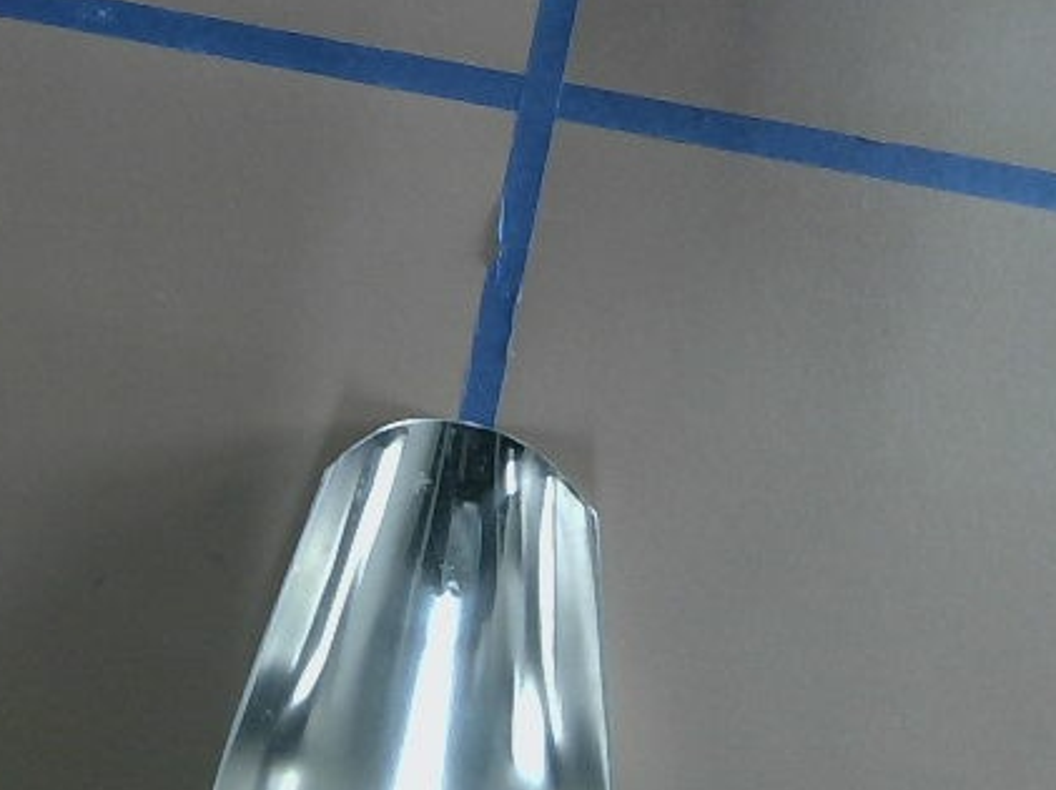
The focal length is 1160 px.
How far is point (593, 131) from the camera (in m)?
0.31
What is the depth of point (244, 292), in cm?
31.0
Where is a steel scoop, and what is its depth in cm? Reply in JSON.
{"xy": [417, 746], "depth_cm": 28.8}
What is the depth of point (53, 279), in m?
0.31
